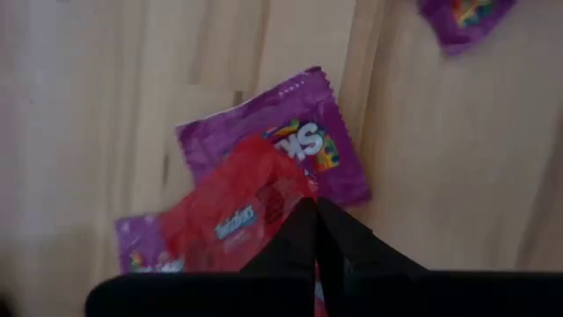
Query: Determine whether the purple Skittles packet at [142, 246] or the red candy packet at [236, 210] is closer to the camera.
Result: the red candy packet
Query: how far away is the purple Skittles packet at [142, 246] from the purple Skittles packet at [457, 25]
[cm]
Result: around 20.0cm
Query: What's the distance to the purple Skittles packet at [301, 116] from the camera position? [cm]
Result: around 13.7cm
